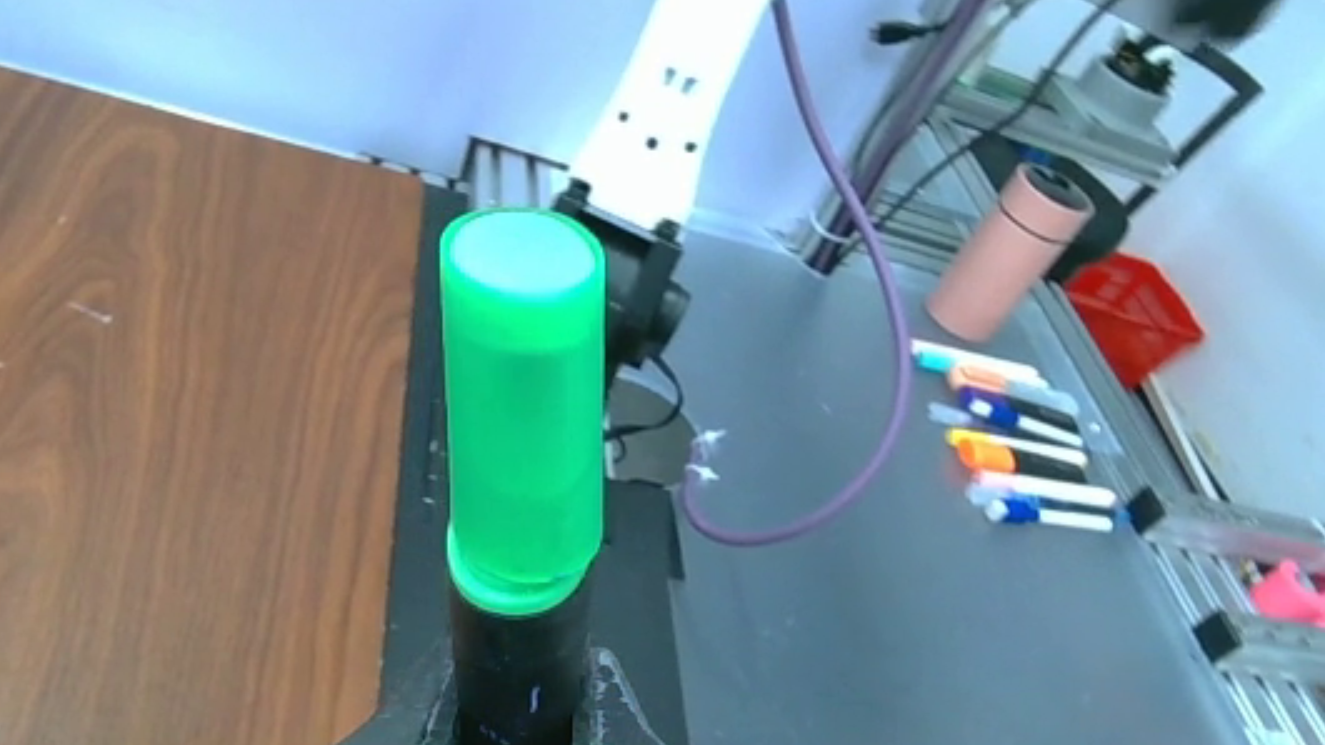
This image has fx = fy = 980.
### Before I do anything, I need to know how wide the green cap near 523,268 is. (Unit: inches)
0.6 inches

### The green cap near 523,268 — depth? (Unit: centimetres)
8.7 centimetres

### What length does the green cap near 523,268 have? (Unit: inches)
1.6 inches

